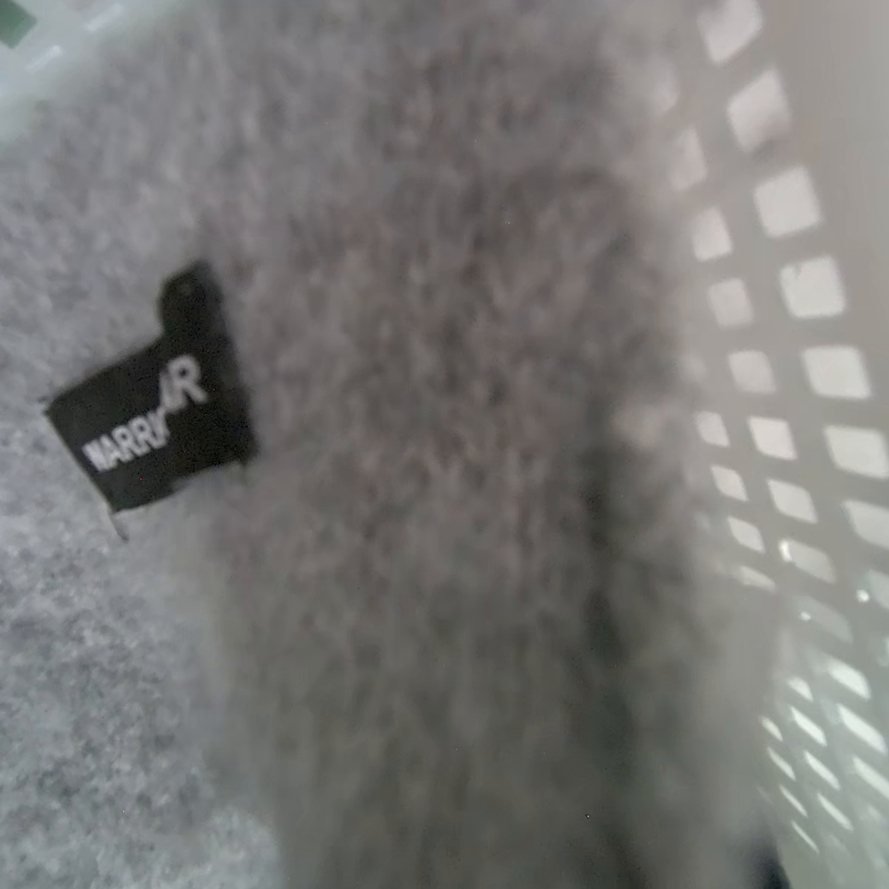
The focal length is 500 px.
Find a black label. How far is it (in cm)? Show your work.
Location: (154, 422)
Opposite edges: (59, 434), (235, 357)
Span in the image = √((235 - 59)² + (434 - 357)²) = 192 px
Actual span ≈ 3.6 cm
Depth = focal length · actual span / span in the image = 500 · 3.6 / 192 = 9.4 cm
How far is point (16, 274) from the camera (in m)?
0.089
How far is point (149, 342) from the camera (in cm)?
9.0
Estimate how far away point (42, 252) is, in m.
0.088
